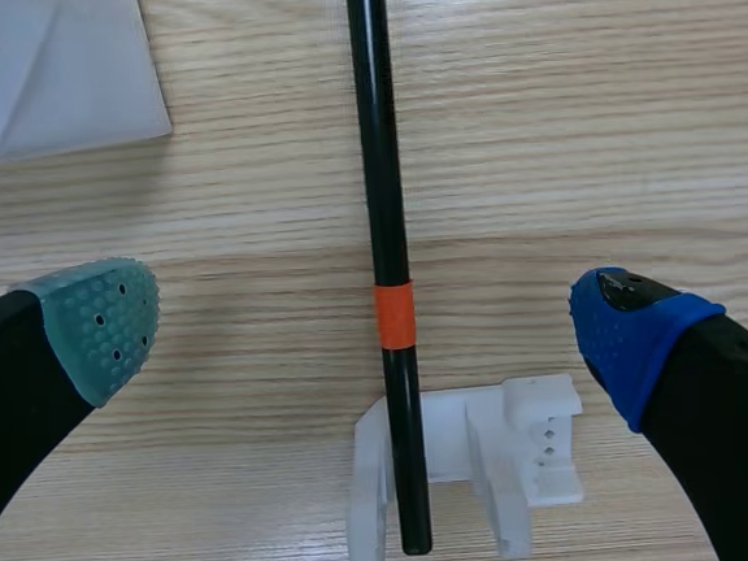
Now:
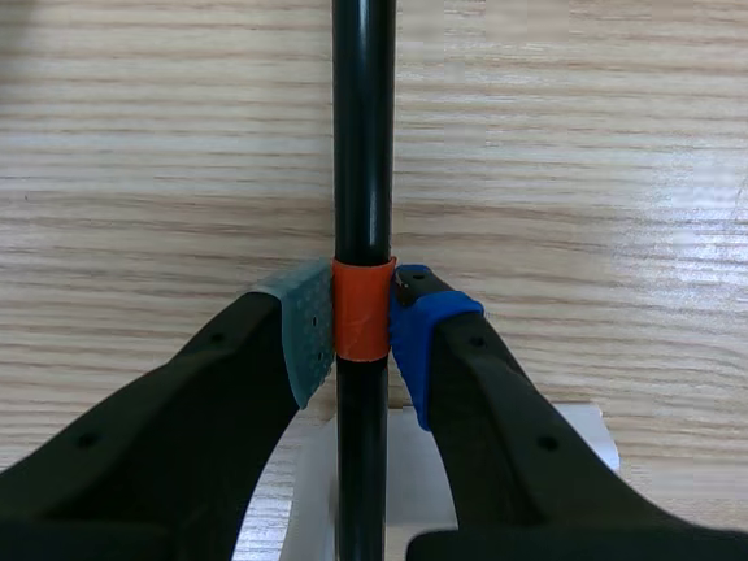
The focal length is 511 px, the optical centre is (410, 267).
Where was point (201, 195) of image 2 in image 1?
[275, 251]
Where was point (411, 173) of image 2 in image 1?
[413, 221]
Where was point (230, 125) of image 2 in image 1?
[292, 203]
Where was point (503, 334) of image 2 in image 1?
[490, 327]
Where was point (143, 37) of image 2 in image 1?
[235, 155]
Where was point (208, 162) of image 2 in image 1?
[278, 229]
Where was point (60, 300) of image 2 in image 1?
[181, 333]
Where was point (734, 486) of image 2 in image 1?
hidden
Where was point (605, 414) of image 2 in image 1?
[575, 381]
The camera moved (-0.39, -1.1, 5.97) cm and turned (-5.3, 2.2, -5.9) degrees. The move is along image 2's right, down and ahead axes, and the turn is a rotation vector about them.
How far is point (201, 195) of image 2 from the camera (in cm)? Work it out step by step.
Same point in image 1: (275, 251)
Lens distortion: small
Without the rotation = (275, 251) rotated by (5.3, -2.2, 5.9) degrees = (257, 188)
Shift in x = 257 - 201 = 56 px
Pixels from centre = 257 - 410 = -153 px
Depth = (focal length · move right - pixels from centre · move ahead) / shift = (511 · (-0.39) - (-153) · 5.97) / 56 = (-199.29 - (-913.41)) / 56 = 714.12 / 56 = 12.8 cm
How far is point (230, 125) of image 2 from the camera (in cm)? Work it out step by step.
Same point in image 1: (292, 203)
Lens distortion: small
Without the rotation = (292, 203) rotated by (5.3, -2.2, 5.9) degrees = (279, 140)
Shift in x = 279 - 230 = 49 px
Pixels from centre = 279 - 410 = -131 px
Depth = (focal length · move right - pixels from centre · move ahead) / shift = (511 · (-0.39) - (-131) · 5.97) / 49 = (-199.29 - (-782.07)) / 49 = 582.78 / 49 = 11.9 cm
